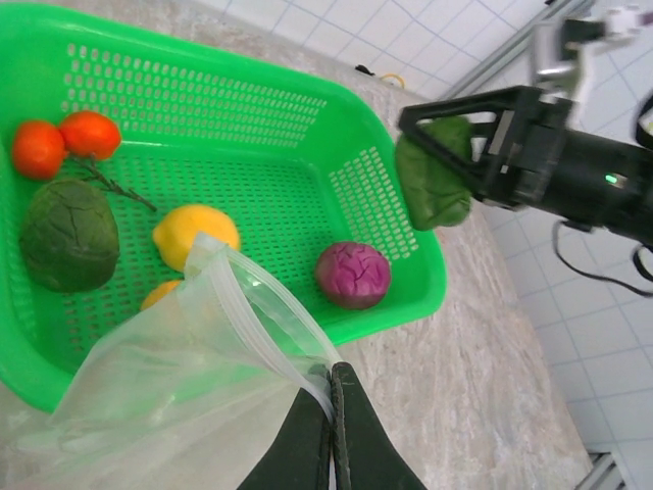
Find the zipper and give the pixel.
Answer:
[248,325]

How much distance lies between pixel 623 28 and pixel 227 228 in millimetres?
299

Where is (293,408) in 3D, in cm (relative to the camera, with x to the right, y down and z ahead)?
(-0.6, 2.9, 7.1)

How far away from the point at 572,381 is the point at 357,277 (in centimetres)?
56.9

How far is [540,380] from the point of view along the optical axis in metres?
0.628

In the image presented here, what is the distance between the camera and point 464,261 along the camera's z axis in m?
0.640

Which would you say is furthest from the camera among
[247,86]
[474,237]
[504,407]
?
[474,237]

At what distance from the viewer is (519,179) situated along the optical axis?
23.7cm

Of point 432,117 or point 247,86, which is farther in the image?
point 247,86

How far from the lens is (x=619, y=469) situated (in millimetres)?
654

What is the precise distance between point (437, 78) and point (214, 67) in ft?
2.027

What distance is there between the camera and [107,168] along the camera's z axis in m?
0.335

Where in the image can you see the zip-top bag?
(153, 398)

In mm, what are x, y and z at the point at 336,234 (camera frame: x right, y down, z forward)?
(13, -15, 474)

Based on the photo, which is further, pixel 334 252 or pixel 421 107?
pixel 334 252

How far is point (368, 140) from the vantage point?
45.8 cm

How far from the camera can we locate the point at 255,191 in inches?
16.83

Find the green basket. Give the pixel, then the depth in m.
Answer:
[408, 291], 0.410 m

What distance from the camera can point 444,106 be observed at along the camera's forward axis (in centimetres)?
26.1

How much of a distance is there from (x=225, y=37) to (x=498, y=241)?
24.54 inches
